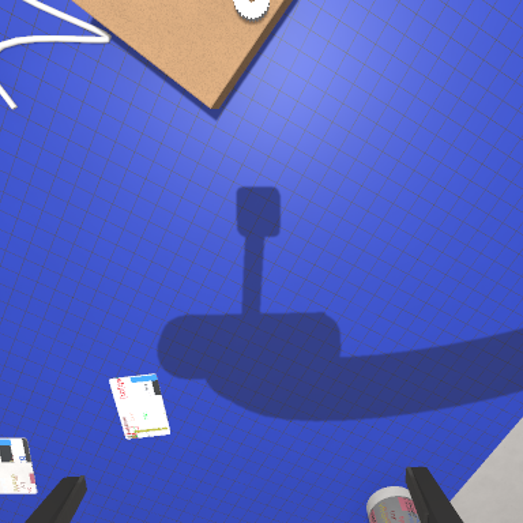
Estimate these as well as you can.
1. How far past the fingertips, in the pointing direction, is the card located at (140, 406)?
31.3 cm
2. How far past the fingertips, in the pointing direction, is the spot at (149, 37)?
23.8 cm
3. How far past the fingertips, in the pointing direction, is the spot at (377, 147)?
30.6 cm
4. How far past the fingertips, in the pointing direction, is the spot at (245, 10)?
22.5 cm
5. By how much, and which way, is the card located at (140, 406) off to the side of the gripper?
14.9 cm left
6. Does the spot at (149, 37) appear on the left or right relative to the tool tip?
left
